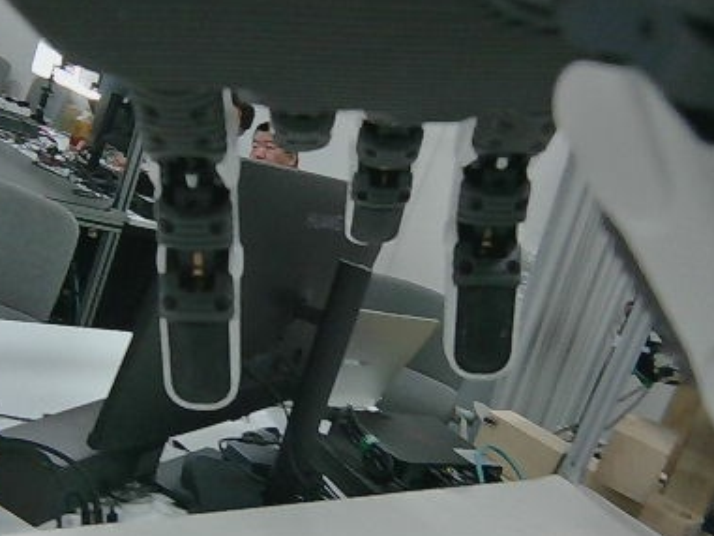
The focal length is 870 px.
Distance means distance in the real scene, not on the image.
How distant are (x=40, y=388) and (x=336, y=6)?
46.89 inches

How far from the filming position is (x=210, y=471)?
41.91 inches

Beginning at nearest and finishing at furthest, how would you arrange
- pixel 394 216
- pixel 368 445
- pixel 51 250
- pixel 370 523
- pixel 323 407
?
pixel 394 216
pixel 370 523
pixel 323 407
pixel 368 445
pixel 51 250

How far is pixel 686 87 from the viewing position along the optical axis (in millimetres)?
76

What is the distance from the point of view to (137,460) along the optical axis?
3.291 ft

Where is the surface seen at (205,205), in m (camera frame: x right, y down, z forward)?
(-0.032, -0.013, 0.184)

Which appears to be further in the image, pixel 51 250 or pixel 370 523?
pixel 51 250

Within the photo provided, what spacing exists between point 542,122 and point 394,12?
0.099 metres

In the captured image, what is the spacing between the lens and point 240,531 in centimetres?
83.2

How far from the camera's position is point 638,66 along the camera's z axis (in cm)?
7.9

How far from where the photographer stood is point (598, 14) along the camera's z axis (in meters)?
0.079

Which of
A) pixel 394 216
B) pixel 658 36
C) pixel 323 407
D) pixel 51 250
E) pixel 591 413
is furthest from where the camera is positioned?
pixel 51 250

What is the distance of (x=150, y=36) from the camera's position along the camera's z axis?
9.0 centimetres

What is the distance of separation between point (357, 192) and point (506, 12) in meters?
0.159

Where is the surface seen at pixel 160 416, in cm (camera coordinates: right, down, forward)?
(-21.4, 16.2, 92.5)

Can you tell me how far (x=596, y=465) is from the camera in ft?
4.837

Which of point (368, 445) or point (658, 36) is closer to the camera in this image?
point (658, 36)

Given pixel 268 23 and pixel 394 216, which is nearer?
pixel 268 23

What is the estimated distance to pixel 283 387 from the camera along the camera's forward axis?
3.643 feet

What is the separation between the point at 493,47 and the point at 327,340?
934 millimetres

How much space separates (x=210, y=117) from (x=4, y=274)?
1821 mm

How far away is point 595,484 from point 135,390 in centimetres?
90.9

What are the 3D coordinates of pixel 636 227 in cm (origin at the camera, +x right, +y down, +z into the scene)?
(2.6, -0.4, 8.5)
